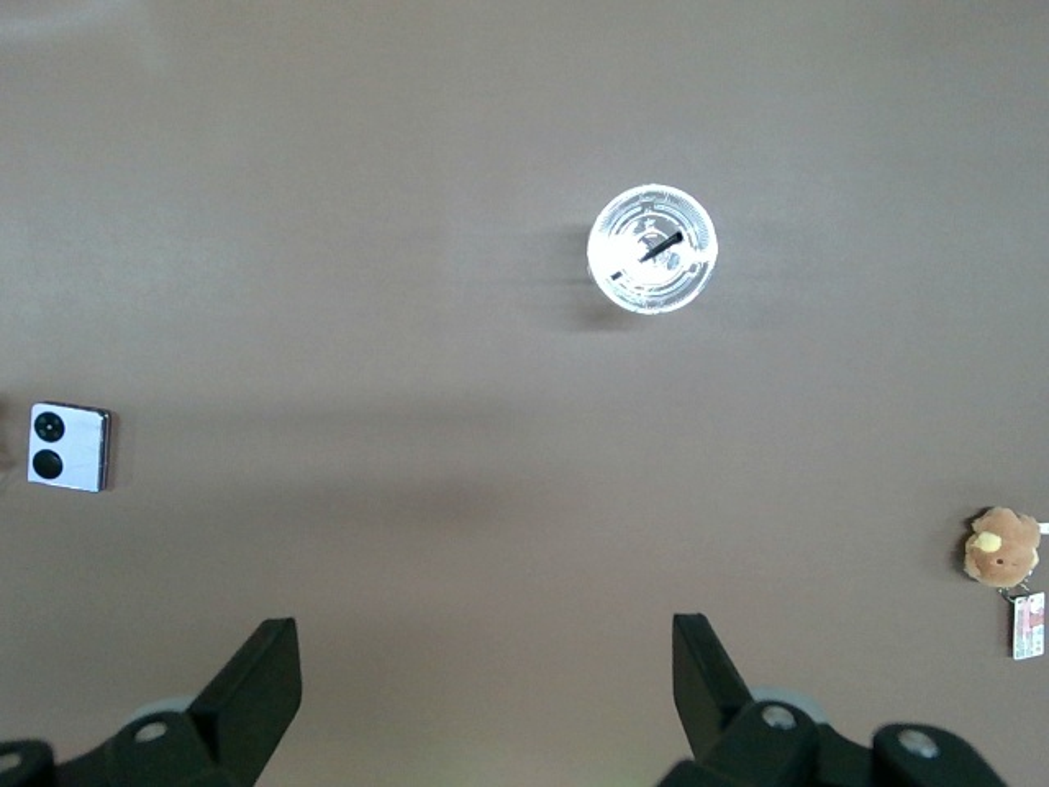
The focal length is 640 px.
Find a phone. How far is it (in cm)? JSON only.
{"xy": [71, 448], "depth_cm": 65.1}
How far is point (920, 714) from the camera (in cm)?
66.8
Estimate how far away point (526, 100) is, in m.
0.61
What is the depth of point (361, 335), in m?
0.64
